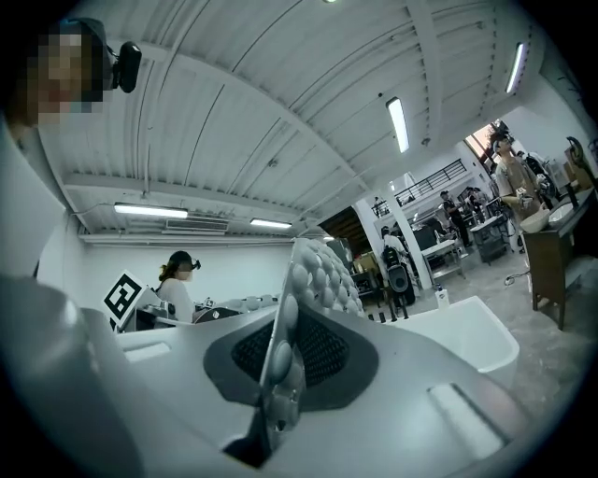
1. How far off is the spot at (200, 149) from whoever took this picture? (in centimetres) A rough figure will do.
134 cm, roughly.
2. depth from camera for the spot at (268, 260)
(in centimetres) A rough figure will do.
About 426 cm.
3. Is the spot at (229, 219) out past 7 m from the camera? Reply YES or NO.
NO
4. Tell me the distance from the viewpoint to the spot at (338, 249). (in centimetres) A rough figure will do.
Its depth is about 390 cm.
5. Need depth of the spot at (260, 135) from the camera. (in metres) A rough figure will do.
I'd say 1.50 m.
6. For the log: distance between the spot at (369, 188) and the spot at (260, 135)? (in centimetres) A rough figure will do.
I'd say 281 cm.
